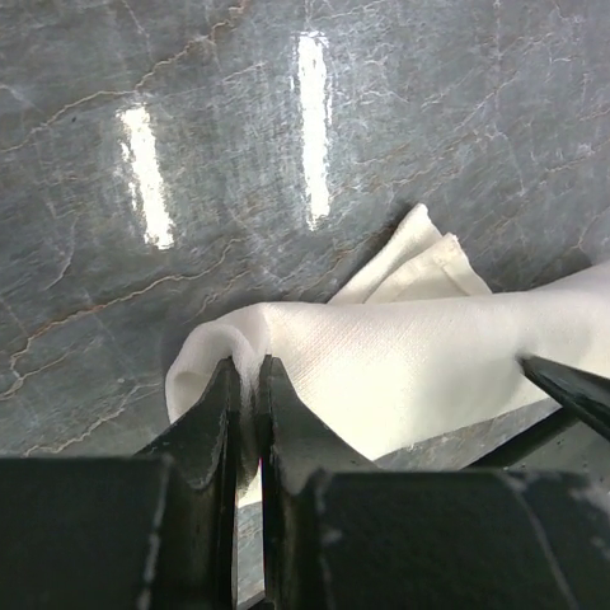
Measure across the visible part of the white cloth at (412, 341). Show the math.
True size ≈ 7.7 cm
Opposite edges: (383, 249), (441, 433)
Apparent size = √((441 − 383)² + (433 − 249)²) = 193 px
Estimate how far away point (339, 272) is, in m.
0.177
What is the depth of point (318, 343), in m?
0.158
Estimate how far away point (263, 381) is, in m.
0.120
